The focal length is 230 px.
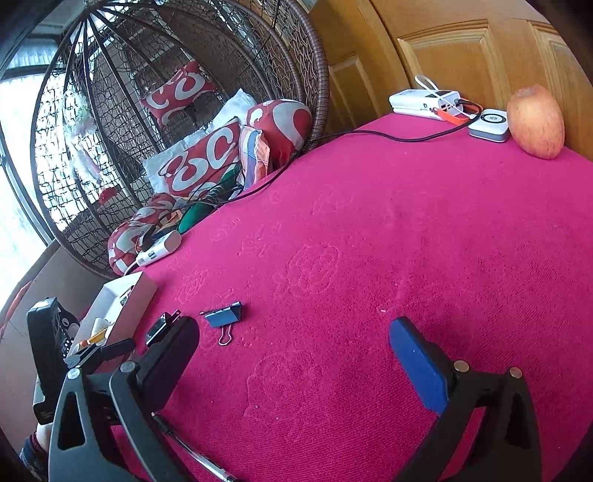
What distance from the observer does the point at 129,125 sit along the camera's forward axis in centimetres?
73.3

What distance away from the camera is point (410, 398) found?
9.2 cm

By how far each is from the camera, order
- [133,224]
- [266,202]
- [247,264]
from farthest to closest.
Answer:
[133,224], [266,202], [247,264]

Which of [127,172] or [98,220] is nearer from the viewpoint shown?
[98,220]

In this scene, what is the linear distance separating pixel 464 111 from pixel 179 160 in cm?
92.7

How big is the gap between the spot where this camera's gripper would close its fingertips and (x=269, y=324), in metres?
0.060

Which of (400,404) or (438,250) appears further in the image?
(438,250)

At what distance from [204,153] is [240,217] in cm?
58.4

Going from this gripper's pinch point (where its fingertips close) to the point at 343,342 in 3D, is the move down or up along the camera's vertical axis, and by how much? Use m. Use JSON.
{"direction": "down", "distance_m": 0.023}

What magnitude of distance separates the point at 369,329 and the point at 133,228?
0.685 metres

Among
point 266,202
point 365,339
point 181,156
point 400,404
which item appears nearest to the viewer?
point 400,404

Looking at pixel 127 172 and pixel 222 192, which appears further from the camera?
pixel 127 172

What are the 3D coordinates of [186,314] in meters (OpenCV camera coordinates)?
(-0.130, 0.077, 0.247)

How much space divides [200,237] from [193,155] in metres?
0.568

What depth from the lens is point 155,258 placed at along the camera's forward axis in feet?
1.378

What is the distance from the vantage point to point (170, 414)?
0.483ft

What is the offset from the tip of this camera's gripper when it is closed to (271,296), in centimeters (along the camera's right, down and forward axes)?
(-2.1, 0.4, 7.3)

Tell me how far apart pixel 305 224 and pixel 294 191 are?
0.314 feet

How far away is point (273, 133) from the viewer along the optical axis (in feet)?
1.298

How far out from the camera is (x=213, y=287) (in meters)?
0.260

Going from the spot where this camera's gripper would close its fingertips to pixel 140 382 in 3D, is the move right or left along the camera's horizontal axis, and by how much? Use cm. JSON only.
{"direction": "left", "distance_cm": 5.6}

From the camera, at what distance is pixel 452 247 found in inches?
5.53

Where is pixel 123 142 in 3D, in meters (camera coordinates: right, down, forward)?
(-0.782, -0.495, 0.742)

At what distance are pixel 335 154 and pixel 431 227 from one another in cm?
24.5

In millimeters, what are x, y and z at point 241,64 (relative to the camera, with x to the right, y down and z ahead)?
(-209, -749, 674)

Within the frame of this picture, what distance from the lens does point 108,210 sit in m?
0.678

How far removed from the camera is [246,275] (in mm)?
244
